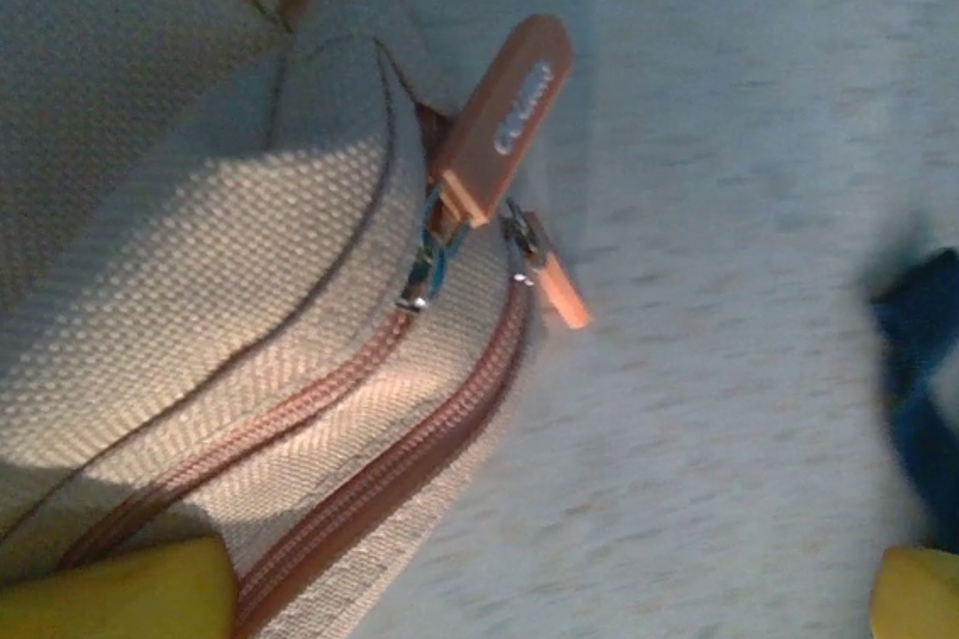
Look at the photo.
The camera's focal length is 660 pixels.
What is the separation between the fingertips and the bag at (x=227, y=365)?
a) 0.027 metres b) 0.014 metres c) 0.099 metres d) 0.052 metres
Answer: d)
